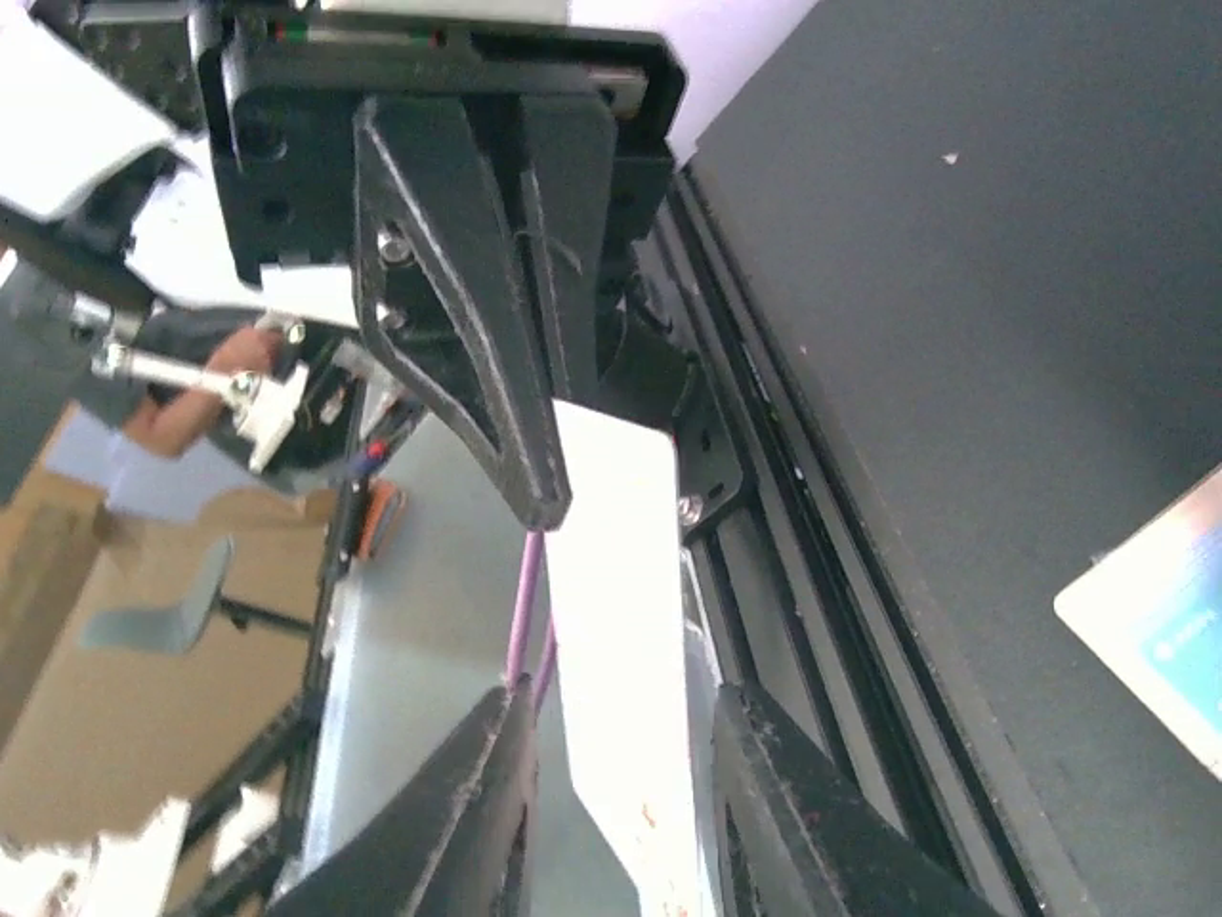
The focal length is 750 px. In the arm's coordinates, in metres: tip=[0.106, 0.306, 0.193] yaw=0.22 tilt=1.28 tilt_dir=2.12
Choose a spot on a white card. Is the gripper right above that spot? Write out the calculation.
White card: at (613, 554)
Going straight down, the gripper lands at: (710, 749)
Gap right in the picture ≈ -0.006 m
Gap up in the picture ≈ 0.029 m
Picture right, in the arm's axes = (cos(yaw), sin(yaw)) = (cos(0.22), sin(0.22)) = (0.976, 0.218)
Picture up, in the arm's axes = (-sin(yaw), cos(yaw)) = (-0.218, 0.976)
Move = gap right × picture right + gap up × picture up = -0.006 × (0.976, 0.218) + 0.029 × (-0.218, 0.976) = (-0.012, 0.027) m
Target = tip + move = (0.106, 0.306) + (-0.012, 0.027) = (0.094, 0.333) m
Distance to move = √((-0.012)² + 0.027²) = 0.030 m
Lined up (within 0.02 m)? 0.030 ≥ 0.02, so no
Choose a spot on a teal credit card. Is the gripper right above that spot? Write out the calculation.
Teal credit card: at (1142, 610)
Going straight down, the gripper lands at: (710, 749)
Gap right in the picture ≈ 0.028 m
Gap up in the picture ≈ 0.070 m
Picture right, in the arm's axes = (cos(yaw), sin(yaw)) = (cos(0.22), sin(0.22)) = (0.976, 0.218)
Picture up, in the arm's axes = (-sin(yaw), cos(yaw)) = (-0.218, 0.976)
Move = gap right × picture right + gap up × picture up = 0.028 × (0.976, 0.218) + 0.070 × (-0.218, 0.976) = (0.012, 0.074) m
Target = tip + move = (0.106, 0.306) + (0.012, 0.074) = (0.118, 0.380) m
Distance to move = √(0.012² + 0.074²) = 0.075 m
Lined up (within 0.02 m)? 0.075 ≥ 0.02, so no
